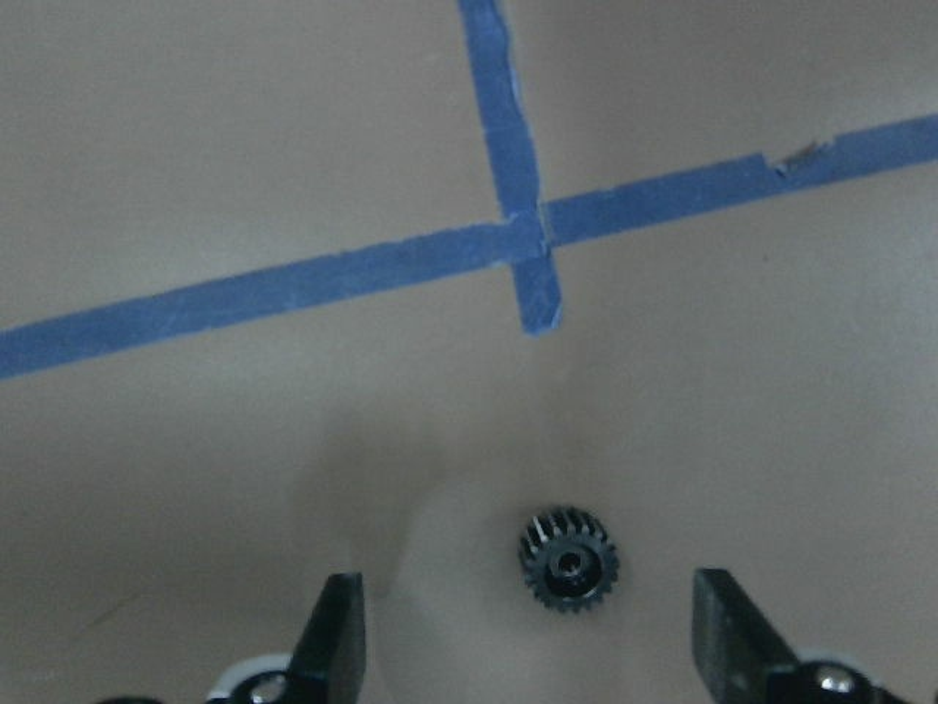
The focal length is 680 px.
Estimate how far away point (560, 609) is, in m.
0.157
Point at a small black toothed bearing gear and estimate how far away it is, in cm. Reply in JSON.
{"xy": [567, 556], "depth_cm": 15.7}
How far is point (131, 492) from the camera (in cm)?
15.1
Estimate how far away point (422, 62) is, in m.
0.140
